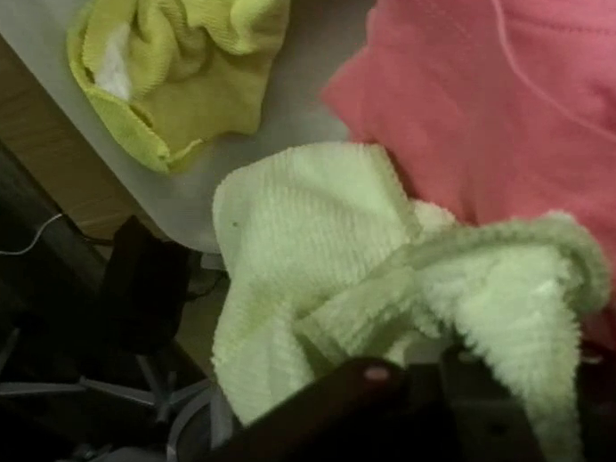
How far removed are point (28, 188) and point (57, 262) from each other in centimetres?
33.3

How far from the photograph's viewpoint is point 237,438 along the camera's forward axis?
0.103 m

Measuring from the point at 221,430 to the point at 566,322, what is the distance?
5.802 ft

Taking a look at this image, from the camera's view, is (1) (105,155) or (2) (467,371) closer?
(2) (467,371)

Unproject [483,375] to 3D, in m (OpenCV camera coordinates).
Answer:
(0.033, 0.027, 0.118)

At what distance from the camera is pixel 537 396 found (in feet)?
0.367

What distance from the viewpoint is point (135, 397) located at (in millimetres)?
2719

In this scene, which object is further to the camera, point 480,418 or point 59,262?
point 59,262

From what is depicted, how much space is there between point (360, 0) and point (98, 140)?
174 millimetres

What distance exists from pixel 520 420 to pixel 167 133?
30.6 cm

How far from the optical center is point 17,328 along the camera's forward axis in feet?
8.396

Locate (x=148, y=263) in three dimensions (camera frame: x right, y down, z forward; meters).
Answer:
(-0.210, 0.044, 0.891)

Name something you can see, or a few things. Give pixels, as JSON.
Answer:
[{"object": "pale green cloth", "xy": [309, 238]}]

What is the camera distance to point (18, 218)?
7.033 ft

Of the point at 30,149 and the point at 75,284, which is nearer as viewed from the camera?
the point at 30,149

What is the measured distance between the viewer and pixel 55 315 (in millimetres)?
2516

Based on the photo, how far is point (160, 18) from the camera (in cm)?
35.1

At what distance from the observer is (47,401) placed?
9.331ft
